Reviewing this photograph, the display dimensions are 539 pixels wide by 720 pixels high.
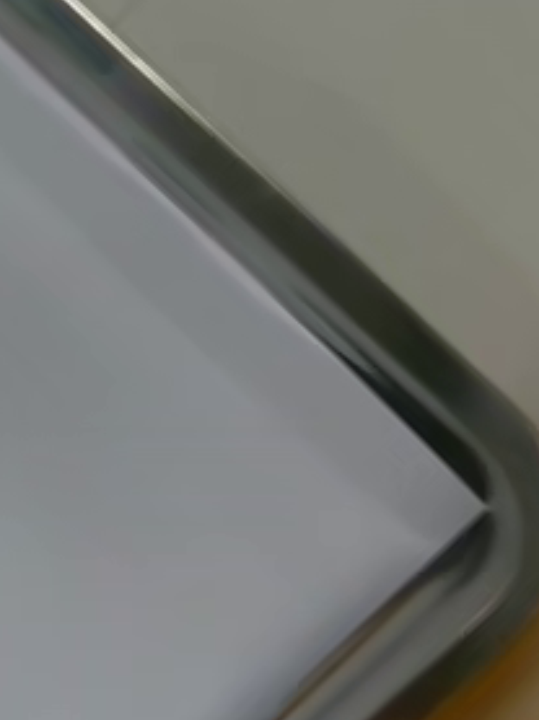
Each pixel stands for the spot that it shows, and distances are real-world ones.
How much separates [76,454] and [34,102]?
9.9cm

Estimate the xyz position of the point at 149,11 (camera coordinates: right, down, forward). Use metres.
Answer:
(-0.033, -0.095, 0.283)

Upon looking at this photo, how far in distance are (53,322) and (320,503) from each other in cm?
9.0

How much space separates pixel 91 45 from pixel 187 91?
0.029m

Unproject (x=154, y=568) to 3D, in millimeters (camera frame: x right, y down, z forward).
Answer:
(-32, 59, 284)

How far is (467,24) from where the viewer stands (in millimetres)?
269

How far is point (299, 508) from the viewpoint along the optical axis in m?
0.276

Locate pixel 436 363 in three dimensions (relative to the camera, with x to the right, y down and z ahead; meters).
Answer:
(0.043, 0.001, 0.266)

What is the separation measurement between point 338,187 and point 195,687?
14.3cm

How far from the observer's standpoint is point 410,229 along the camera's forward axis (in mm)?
273

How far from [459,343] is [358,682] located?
3.64 inches

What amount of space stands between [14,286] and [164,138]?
0.059 metres

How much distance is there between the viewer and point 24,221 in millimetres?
287

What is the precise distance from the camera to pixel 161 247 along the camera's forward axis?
28.1 centimetres

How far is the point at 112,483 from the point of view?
11.23 inches

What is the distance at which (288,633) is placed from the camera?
27.8cm

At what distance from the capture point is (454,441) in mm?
265

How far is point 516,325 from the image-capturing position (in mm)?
270
